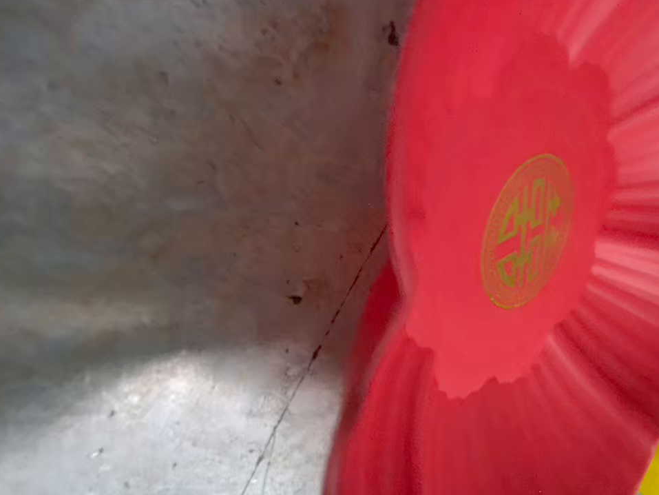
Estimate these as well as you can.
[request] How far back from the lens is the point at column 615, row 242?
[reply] 21.1 cm
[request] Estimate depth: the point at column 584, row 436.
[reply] 20.1 cm
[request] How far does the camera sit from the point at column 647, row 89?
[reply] 17.9 cm
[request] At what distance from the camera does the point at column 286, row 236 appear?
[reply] 12.3 cm
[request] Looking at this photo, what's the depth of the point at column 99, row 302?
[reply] 10.4 cm
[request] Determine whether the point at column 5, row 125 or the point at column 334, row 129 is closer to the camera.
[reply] the point at column 5, row 125
